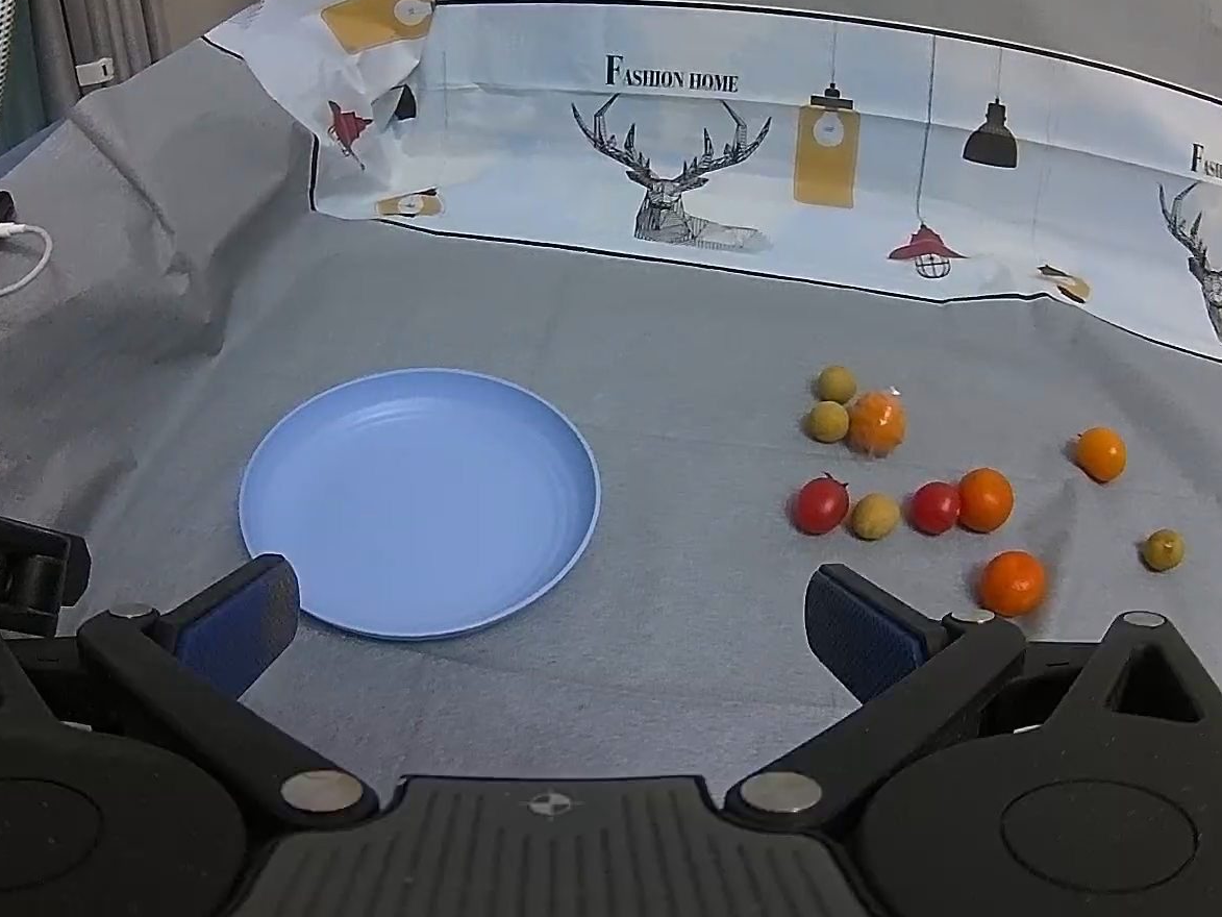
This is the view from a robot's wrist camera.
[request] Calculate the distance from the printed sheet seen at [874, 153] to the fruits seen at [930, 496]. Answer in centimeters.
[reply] 39.7 centimeters
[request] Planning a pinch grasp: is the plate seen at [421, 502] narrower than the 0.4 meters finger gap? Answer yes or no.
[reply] yes
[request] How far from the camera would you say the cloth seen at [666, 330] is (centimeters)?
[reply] 56.8 centimeters
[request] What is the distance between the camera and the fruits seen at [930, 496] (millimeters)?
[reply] 417 millimeters
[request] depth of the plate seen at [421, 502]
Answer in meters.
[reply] 0.428 meters
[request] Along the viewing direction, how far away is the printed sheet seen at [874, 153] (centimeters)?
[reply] 68.0 centimeters
